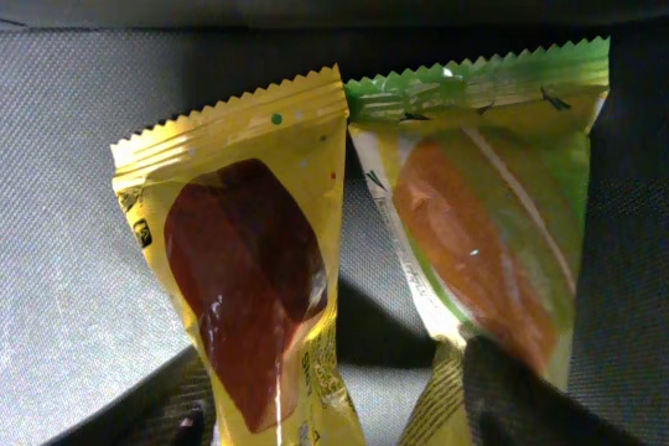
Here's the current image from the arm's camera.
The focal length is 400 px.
If the green packet at (468, 129) and the crinkled yellow snack packet at (229, 177) are sorted by x with reverse=False, which ends up last, the crinkled yellow snack packet at (229, 177) or the green packet at (468, 129)?
The green packet.
From the camera's view, which side of the crinkled yellow snack packet at (229, 177) should you push, right or left, to slide it toward the green packet at (468, 129)?
Left.
